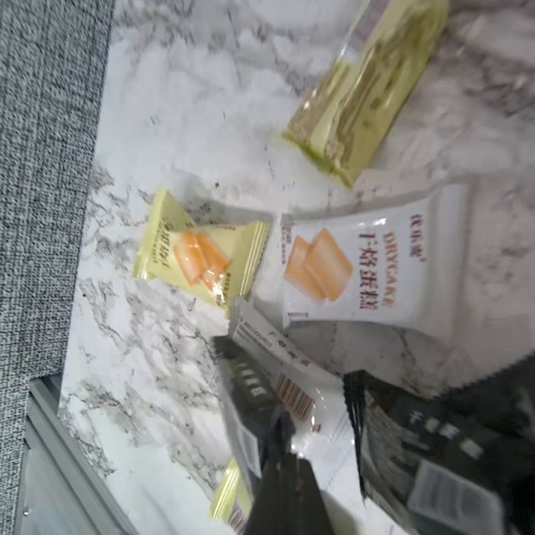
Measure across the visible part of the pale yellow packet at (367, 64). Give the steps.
True span ≈ 3.1 cm
Edge pixels: (342, 50), (411, 89)
Apparent span = √((411 − 342)² + (89 − 50)²) = 79 px
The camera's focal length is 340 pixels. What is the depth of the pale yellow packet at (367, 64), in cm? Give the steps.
Depth = focal length × true span ÷ apparent span = 340 × 3.1 ÷ 79 = 13.3 cm
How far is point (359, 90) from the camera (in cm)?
12.6
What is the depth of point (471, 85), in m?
0.12
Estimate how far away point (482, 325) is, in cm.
12.4
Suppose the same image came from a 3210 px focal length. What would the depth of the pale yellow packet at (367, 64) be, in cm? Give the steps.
Depth = focal length × true span ÷ apparent span = 3210 × 3.1 ÷ 79 = 126.0 cm
